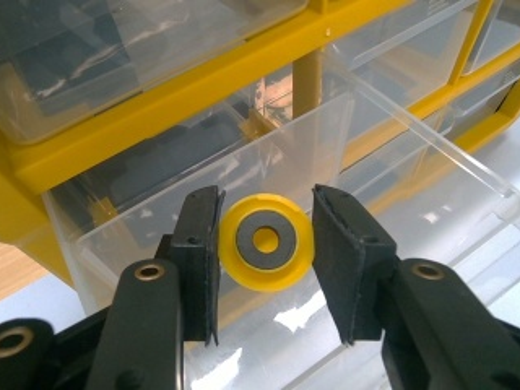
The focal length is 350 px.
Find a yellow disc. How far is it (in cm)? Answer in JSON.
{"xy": [259, 280], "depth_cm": 10.0}
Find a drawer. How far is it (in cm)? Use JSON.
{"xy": [46, 60], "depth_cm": 9.8}
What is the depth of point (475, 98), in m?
0.254
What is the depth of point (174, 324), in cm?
5.7
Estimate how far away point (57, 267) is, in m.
0.135
